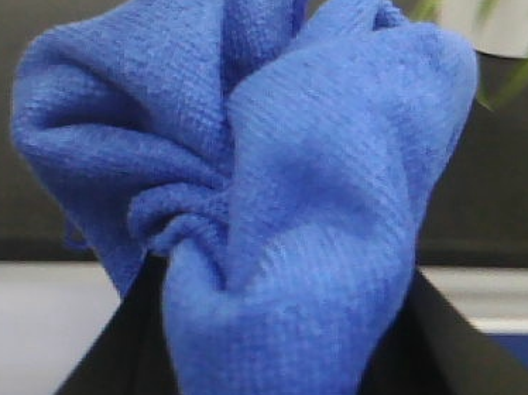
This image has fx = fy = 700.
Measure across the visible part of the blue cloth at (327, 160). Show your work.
Physical span ≈ 7.4 cm
Edge pixels: (114, 285), (477, 73)
Span in the image = √((477 − 114)² + (285 − 73)²) = 420 px
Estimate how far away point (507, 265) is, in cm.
54.6
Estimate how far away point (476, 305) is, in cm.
57.2
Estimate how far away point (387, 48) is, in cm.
10.6
